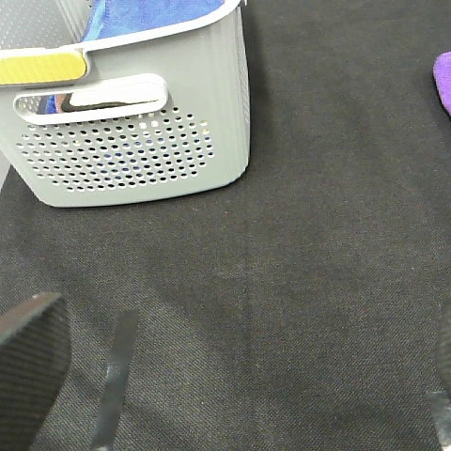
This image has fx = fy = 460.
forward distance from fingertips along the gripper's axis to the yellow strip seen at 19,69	0.240 meters
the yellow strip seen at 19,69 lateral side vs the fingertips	left
